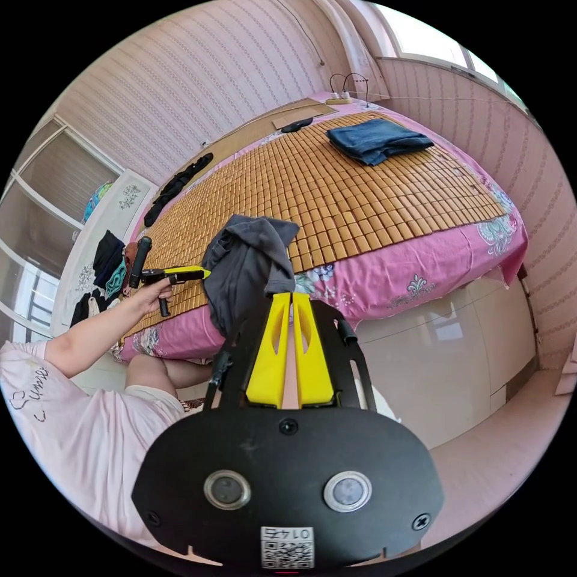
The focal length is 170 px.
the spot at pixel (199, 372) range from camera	678 millimeters.
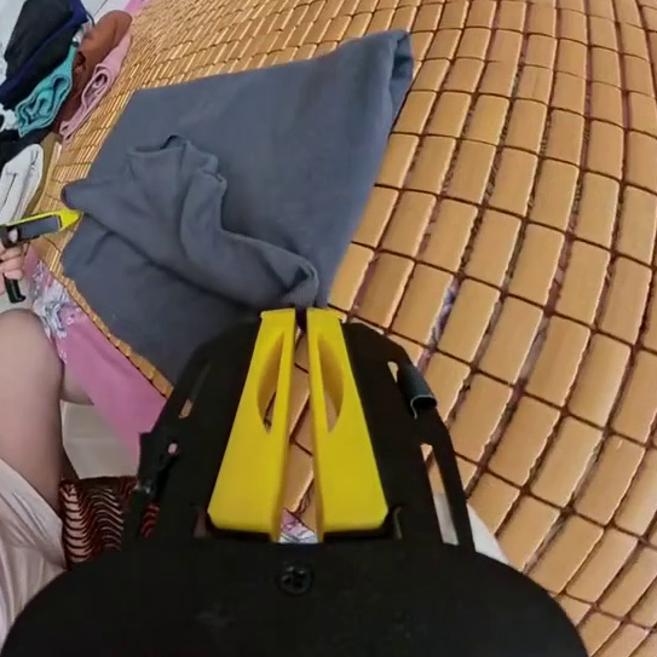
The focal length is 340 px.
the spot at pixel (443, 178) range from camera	174 millimeters.
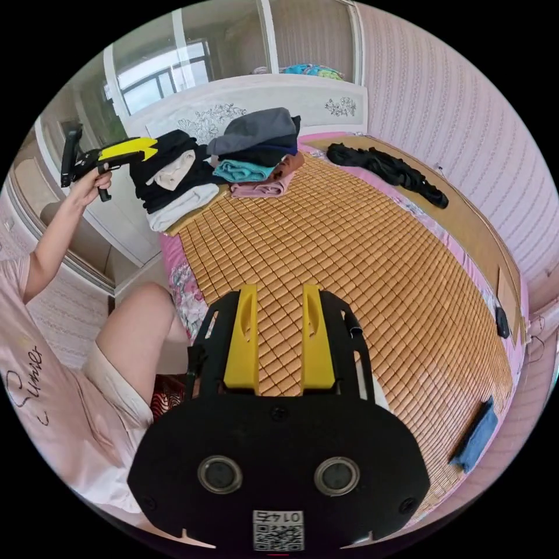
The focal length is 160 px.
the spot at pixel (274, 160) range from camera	466 millimeters.
